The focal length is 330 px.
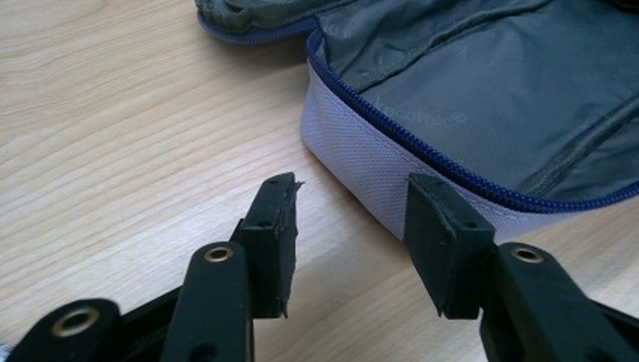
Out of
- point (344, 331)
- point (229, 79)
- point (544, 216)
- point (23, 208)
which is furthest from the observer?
point (229, 79)

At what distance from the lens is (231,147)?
15.4 cm

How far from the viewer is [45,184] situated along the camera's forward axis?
0.466 ft

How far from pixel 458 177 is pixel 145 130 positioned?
14.3 cm

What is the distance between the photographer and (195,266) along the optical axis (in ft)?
0.214

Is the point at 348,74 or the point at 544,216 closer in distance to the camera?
the point at 544,216

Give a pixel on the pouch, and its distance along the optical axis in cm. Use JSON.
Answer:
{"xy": [489, 97], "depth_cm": 17.1}

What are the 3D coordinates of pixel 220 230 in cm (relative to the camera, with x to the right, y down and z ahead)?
(-4.0, 2.0, 13.3)

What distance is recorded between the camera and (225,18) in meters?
0.157

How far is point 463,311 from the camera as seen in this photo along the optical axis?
7.5 centimetres

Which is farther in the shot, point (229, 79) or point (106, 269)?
point (229, 79)

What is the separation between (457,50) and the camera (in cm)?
18.7

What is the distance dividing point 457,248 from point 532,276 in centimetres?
1.4

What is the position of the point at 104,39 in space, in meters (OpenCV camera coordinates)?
(-0.128, -0.084, 0.193)

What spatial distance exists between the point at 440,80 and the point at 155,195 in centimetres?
15.3

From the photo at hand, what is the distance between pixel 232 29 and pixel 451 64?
119 millimetres

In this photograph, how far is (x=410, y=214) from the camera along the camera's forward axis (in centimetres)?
9.3

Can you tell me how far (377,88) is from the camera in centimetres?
17.1
